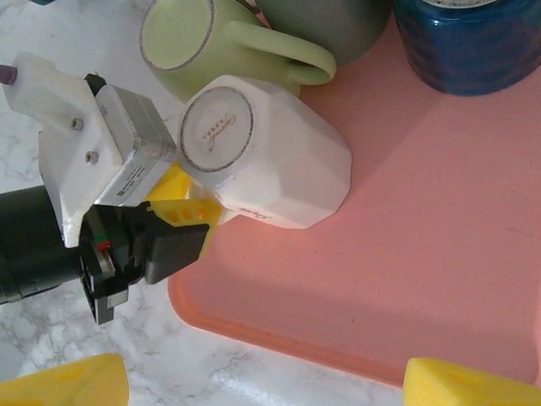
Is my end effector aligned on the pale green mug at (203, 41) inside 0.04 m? no
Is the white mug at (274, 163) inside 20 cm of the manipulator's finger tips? yes
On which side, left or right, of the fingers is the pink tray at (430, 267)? right
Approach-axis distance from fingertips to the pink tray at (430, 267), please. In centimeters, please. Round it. around 16 cm
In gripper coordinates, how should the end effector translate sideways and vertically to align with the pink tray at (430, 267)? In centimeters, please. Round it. right: 10 cm / down: 7 cm
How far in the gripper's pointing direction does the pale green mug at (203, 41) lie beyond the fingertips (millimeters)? around 184 mm
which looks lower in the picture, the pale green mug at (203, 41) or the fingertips the fingertips
